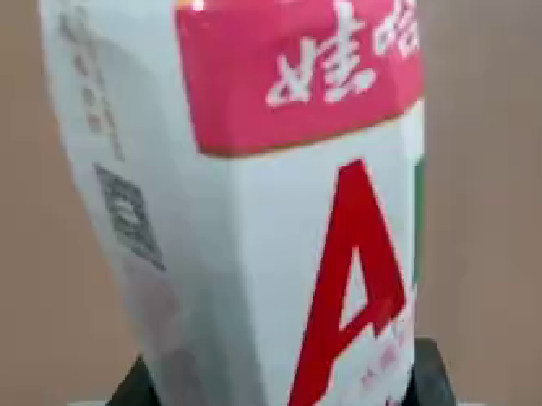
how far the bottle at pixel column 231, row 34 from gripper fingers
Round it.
About 4in.
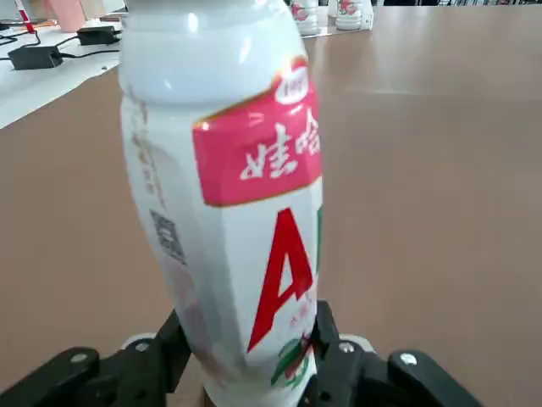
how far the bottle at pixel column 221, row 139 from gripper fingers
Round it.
About 4in.
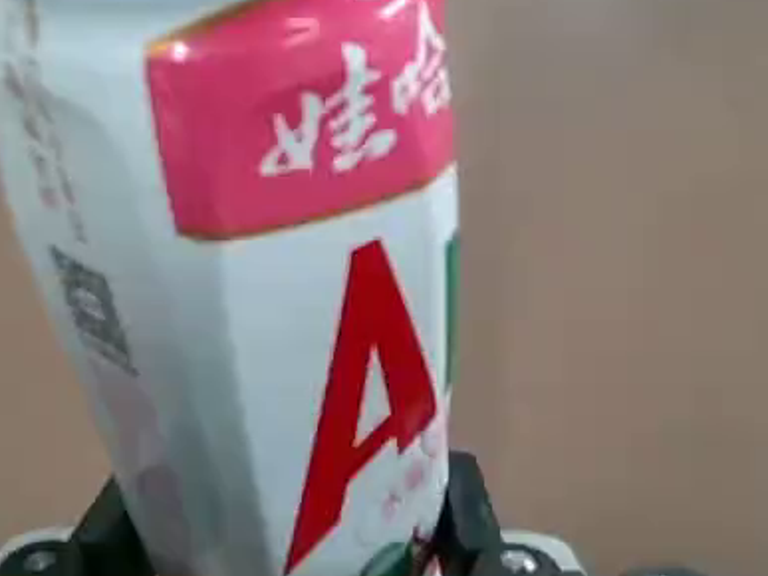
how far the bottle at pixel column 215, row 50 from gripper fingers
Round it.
About 4in.
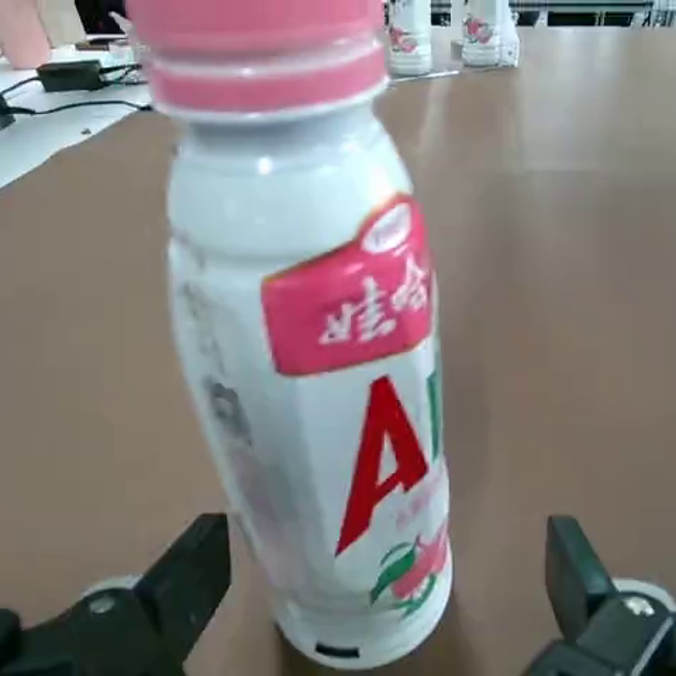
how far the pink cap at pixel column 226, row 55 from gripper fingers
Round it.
About 5in.
